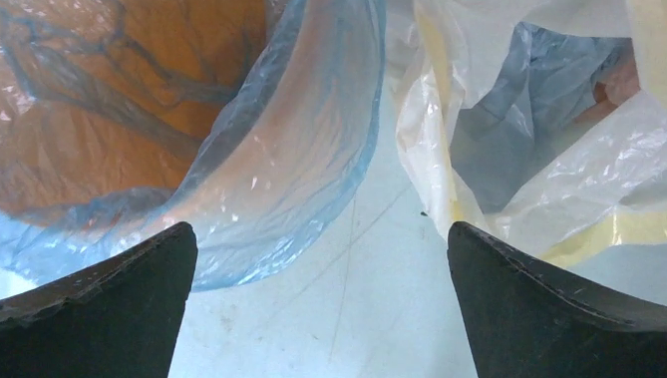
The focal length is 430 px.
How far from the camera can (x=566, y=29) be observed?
260 millimetres

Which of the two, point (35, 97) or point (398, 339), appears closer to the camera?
point (35, 97)

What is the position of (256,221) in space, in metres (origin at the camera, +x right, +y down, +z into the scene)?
(-0.034, 0.014, 0.188)

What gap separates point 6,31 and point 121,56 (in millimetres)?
86

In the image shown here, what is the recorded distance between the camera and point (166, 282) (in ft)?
0.406

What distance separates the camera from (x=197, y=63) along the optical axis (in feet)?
1.327

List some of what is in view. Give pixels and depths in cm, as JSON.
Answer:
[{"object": "trash bag", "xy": [295, 161], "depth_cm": 18.8}]

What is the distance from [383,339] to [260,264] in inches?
9.17

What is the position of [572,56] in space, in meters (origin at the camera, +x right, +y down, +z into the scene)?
(0.181, -0.101, 0.327)

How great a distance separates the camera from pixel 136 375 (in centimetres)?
10.3

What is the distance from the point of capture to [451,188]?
307 mm

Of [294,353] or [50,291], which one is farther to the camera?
[294,353]

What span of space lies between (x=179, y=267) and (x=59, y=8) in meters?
0.256

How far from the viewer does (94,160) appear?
0.859ft

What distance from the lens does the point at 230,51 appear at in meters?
0.413

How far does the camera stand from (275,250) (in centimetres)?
21.0

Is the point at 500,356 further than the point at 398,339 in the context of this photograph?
No

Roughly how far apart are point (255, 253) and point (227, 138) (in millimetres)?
61
